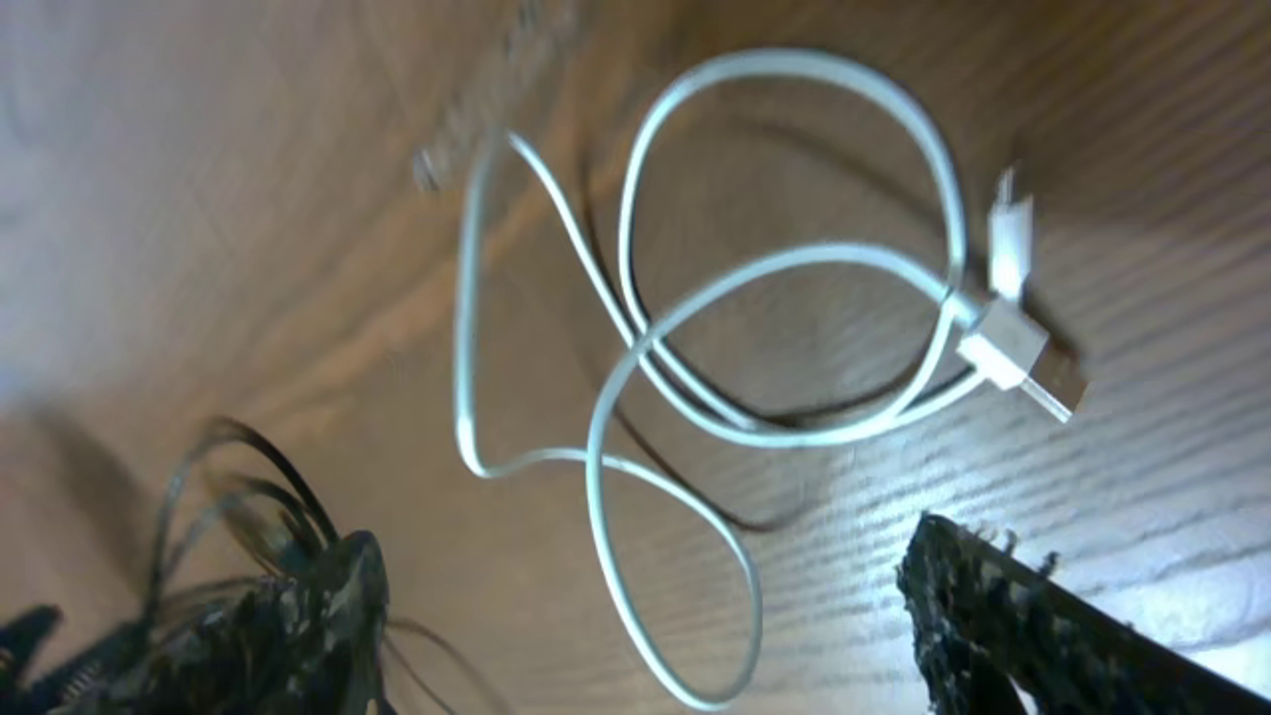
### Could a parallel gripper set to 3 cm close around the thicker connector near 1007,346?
yes

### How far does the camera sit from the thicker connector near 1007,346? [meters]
Estimated at 0.135 m.

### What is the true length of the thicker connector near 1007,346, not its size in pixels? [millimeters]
29 mm, roughly.

